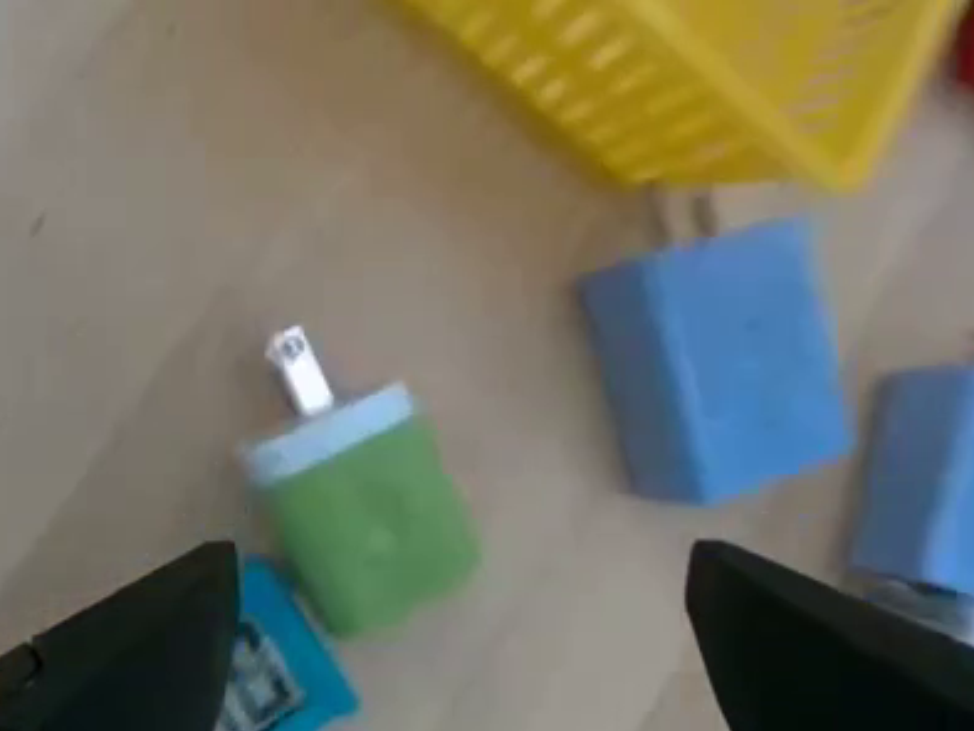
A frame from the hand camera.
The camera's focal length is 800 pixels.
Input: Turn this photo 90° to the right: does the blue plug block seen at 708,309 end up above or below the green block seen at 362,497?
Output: below
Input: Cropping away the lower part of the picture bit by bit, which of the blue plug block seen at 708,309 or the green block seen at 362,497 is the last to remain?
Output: the blue plug block
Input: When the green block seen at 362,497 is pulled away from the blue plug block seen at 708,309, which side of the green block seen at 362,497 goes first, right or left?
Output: left
